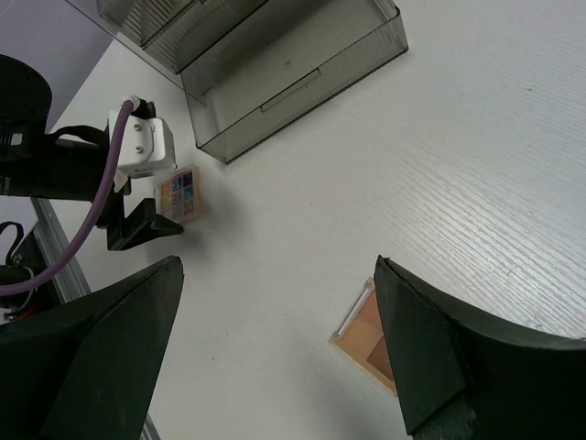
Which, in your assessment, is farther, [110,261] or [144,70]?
[144,70]

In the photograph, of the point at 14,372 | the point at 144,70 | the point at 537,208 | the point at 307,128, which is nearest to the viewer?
the point at 14,372

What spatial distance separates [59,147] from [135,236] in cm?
10.8

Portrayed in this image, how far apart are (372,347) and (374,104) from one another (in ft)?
0.764

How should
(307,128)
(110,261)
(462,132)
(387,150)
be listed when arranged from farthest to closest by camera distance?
(110,261) → (307,128) → (387,150) → (462,132)

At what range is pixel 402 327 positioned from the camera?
113mm

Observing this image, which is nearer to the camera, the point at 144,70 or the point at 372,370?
the point at 372,370

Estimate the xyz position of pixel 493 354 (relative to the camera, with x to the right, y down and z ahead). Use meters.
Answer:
(0.035, 0.023, 0.063)

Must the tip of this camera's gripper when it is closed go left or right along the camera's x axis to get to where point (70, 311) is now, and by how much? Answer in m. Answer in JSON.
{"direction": "left", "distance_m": 0.049}

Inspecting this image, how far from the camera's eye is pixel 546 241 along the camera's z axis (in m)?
0.261

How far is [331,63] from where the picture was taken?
342 millimetres

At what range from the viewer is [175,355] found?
398 mm

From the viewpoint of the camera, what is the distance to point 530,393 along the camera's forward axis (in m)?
0.055

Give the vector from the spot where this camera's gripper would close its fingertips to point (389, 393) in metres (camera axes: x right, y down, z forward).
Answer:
(0.083, 0.118, 0.136)

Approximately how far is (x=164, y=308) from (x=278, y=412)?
0.243 m

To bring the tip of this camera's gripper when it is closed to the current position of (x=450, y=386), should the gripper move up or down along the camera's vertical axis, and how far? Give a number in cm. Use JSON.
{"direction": "down", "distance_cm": 1.9}

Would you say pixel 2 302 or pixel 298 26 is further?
pixel 2 302

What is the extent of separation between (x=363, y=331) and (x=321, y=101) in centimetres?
24.0

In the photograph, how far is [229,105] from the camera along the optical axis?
46.0 centimetres

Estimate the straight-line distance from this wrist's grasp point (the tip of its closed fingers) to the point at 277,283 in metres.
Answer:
0.215

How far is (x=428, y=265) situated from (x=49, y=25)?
2.398ft

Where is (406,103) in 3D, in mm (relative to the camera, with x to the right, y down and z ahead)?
(109, -118, 343)

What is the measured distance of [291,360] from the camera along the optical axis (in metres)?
0.332

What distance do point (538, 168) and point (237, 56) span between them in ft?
1.239

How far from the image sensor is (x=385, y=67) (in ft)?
1.196

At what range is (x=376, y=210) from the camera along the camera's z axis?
1.083ft

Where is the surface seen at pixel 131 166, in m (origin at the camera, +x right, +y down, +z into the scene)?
(-0.130, -0.047, 0.286)
